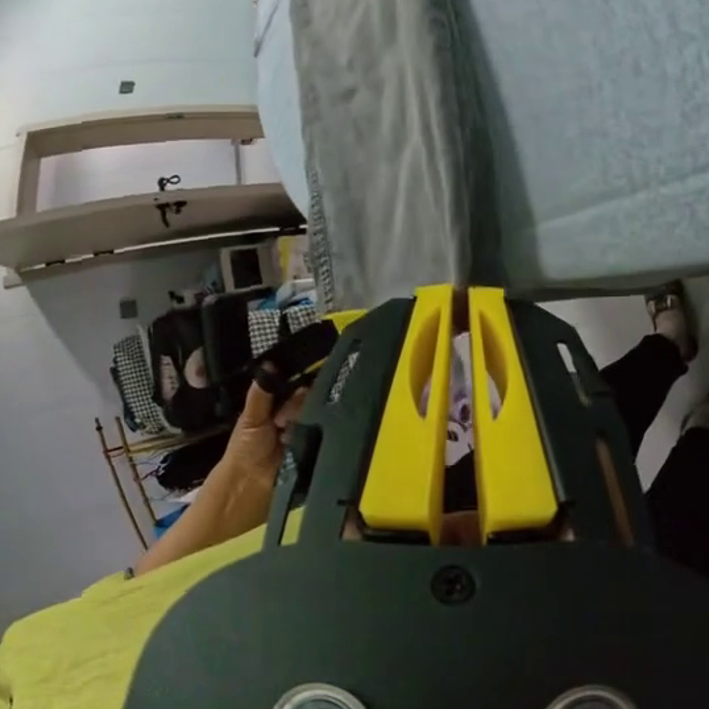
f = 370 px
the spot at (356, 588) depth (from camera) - 5.2 cm
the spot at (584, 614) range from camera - 3.9 cm
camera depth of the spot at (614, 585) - 4.0 cm
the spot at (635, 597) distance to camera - 3.8 cm
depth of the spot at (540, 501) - 5.9 cm
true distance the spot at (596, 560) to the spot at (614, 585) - 0.5 cm
